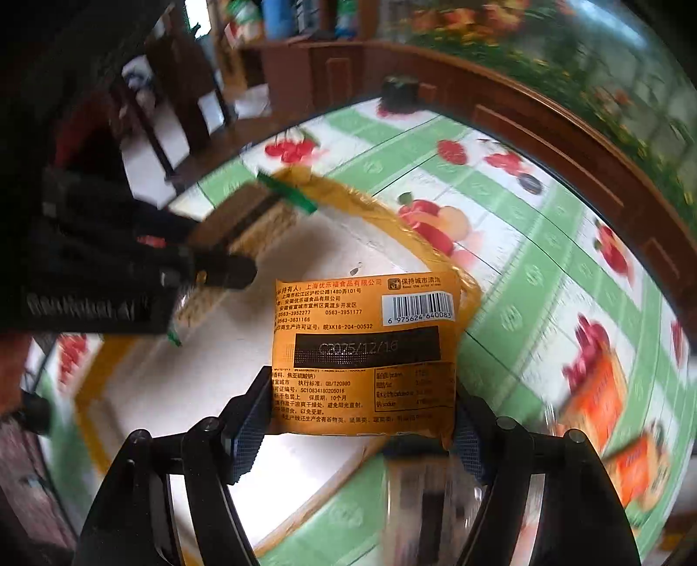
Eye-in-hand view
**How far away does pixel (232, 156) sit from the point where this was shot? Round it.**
10 in.

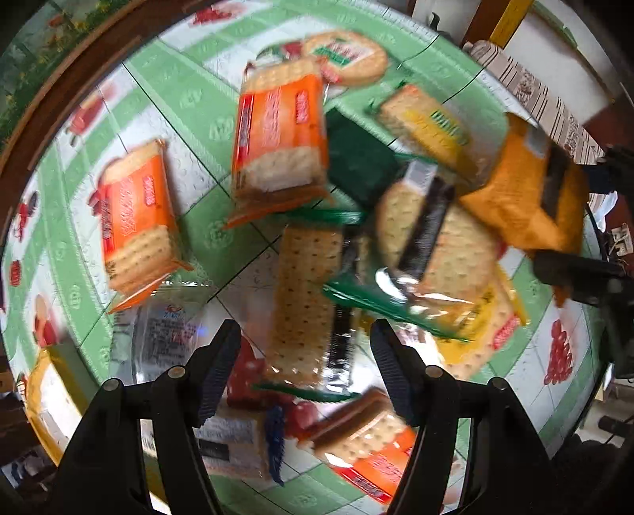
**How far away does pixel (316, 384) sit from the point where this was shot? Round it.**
5 in.

